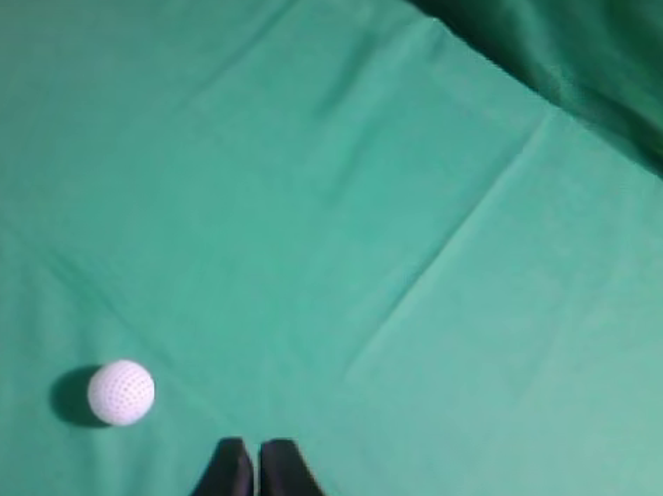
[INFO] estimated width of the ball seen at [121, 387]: 4.1 cm
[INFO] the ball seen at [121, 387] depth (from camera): 42.4 cm
